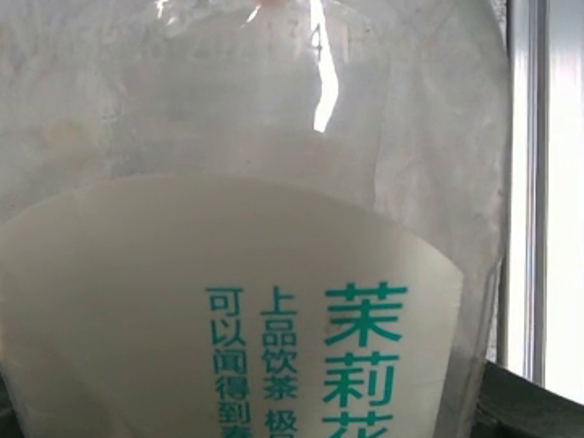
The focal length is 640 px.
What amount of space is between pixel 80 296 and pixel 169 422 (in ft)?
0.05

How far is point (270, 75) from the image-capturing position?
0.05 m

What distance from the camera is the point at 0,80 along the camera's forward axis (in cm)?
6.0

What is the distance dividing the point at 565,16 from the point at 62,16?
1.193ft

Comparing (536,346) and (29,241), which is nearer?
(29,241)

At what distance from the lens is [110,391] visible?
6.2cm

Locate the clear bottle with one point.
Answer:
(240, 319)

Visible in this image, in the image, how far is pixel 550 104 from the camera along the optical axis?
1.161ft

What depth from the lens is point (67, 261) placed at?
0.06 metres

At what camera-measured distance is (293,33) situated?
0.174 feet

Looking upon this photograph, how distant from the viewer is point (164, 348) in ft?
0.19

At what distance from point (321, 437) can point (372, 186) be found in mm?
27

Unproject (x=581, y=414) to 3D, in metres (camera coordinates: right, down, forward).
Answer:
(0.034, 0.023, 0.076)

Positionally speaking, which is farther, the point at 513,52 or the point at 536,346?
the point at 513,52

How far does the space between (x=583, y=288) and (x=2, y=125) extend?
1.082 ft

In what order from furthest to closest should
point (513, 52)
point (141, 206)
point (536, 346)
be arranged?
point (513, 52) > point (536, 346) > point (141, 206)

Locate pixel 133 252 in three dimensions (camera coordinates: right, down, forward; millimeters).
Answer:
(-14, 3, 53)

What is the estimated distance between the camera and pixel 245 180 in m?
0.05
